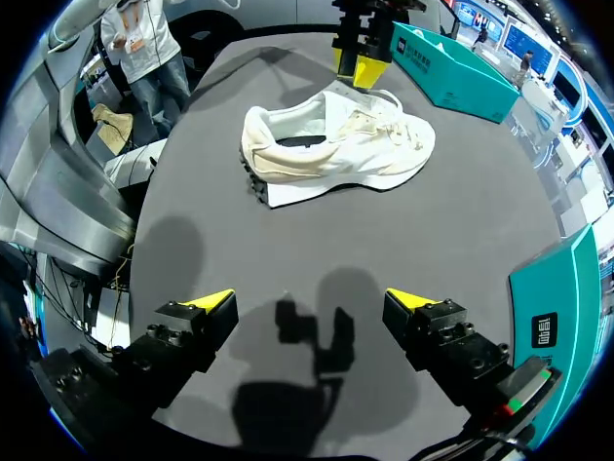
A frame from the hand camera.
Input: At what distance from the camera does the shoe at pixel (336, 146) appear?
Output: roughly 200mm
Input: which is nearer, the point at (407, 369) or the point at (222, 208)
Output: the point at (407, 369)
Input: I wonder if the point at (230, 189) is further away from the camera than the point at (394, 251).
Output: yep
Input: I'd like the distance from the camera to the point at (465, 105).
Output: roughly 337mm
Input: How far does the camera sit from the point at (234, 253)?
Output: roughly 248mm
Input: what is distance of the point at (242, 288) to the camera
Output: roughly 232mm
